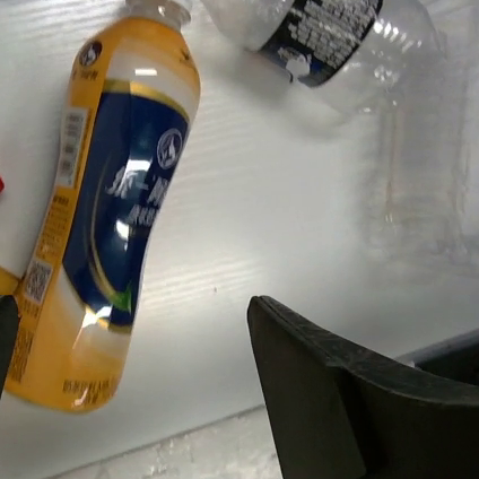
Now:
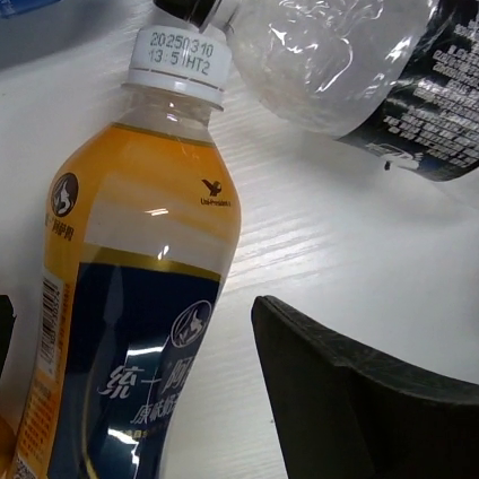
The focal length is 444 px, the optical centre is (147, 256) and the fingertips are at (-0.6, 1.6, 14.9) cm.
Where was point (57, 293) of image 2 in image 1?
[81, 119]
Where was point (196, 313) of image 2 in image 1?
[172, 140]
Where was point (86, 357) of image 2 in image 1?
[99, 163]
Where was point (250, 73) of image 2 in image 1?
[208, 1]
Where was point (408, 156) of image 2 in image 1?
[303, 58]
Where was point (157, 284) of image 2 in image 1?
[151, 110]
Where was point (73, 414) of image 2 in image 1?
[86, 208]
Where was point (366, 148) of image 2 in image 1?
[278, 56]
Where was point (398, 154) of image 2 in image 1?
[297, 57]
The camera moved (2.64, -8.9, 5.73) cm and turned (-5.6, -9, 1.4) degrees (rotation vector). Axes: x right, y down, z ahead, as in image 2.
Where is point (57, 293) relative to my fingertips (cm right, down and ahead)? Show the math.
Same point in image 1: (81, 119)
Lens distortion: small
Without the rotation = (81, 119) rotated by (5.6, 9, -1.4) degrees = (146, 73)
Parallax in y = 73 − 293 = -220 px
Pixels from centre = 73 − 256 = -183 px
Depth = (focal length × move down − pixels from centre × move ahead) ÷ parallax = (444 × (-8.9) − (-183) × 5.73) ÷ (-220) = (-3951.6 − (-1048.59)) ÷ (-220) = -2903.01 ÷ (-220) = 13.2 cm
Right of the camera = (x − centre x) × depth ÷ focal length = (57 − 147) × 13.2 ÷ 444 = -2.7 cm
Down from the camera = (y − centre y) × depth ÷ focal length = (293 − 256) × 13.2 ÷ 444 = 1.1 cm
Offset = (right, down, depth) − fingertips = (-2.7, 1.1, 13.2) − (-0.6, 1.6, 14.9) = (-2.1, -0.5, -1.7) cm
If I closed now, would that point be between the fingertips? maybe
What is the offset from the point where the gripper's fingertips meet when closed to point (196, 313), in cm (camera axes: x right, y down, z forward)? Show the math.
Same point in image 1: (172, 140)
Lens distortion: small
Without the rotation = (172, 140) rotated by (5.6, 9, -1.4) degrees = (242, 88)
Parallax in y = 88 − 313 = -225 px
Pixels from centre = 88 − 256 = -168 px
Depth = (focal length × move down − pixels from centre × move ahead) ÷ parallax = (444 × (-8.9) − (-168) × 5.73) ÷ (-225) = (-3951.6 − (-962.64)) ÷ (-225) = -2988.96 ÷ (-225) = 13.3 cm
Right of the camera = (x − centre x) × depth ÷ focal length = (196 − 147) × 13.3 ÷ 444 = 1.5 cm
Down from the camera = (y − centre y) × depth ÷ focal length = (313 − 256) × 13.3 ÷ 444 = 1.7 cm
Offset = (right, down, depth) − fingertips = (1.5, 1.7, 13.3) − (-0.6, 1.6, 14.9) = (2.1, 0.1, -1.6) cm
If I closed now, would that point be between the fingertips? maybe
